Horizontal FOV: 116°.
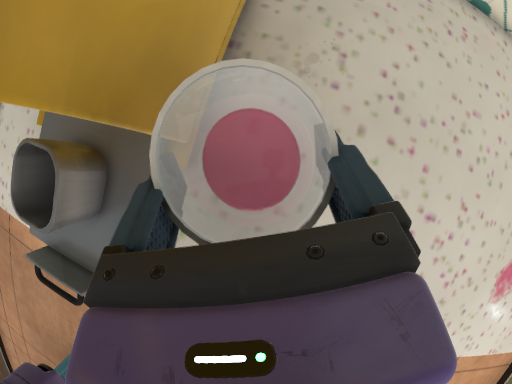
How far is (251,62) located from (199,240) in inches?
3.49

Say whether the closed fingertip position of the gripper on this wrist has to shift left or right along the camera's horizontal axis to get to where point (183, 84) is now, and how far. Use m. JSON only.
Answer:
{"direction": "left", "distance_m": 0.029}

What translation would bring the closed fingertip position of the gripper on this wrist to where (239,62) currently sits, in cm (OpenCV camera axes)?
(-0.2, -4.0, -4.3)

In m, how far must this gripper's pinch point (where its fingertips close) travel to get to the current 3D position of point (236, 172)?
0.022

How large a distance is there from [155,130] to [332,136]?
0.276 feet

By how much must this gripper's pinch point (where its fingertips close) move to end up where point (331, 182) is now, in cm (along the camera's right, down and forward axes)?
(4.1, 1.7, -4.0)

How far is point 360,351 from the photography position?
0.128 feet

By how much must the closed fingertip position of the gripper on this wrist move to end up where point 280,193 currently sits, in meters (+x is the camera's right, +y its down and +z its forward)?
(0.023, 0.022, 0.019)

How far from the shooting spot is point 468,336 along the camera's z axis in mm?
296

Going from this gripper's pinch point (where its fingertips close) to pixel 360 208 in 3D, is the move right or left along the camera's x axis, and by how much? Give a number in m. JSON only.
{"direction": "right", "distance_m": 0.043}

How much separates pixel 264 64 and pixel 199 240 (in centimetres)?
8.9

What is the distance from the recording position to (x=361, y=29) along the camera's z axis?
0.265 metres

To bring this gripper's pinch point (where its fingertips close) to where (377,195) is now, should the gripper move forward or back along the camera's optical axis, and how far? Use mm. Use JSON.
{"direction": "back", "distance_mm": 67}

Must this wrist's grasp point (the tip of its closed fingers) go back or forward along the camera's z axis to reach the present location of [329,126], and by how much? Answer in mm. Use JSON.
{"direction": "back", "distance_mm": 42}

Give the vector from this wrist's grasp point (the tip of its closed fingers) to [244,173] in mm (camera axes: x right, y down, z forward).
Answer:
(-2, 9, 19)

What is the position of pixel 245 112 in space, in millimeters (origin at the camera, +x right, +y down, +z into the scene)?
(-7, -54, 165)

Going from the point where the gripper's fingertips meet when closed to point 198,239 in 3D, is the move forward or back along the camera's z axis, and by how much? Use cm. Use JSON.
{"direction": "back", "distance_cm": 3.3}

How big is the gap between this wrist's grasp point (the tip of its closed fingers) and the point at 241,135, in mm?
23

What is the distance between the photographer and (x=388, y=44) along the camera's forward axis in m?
0.264

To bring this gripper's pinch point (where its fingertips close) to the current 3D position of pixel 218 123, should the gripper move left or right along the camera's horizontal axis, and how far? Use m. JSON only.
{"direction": "left", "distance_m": 0.019}
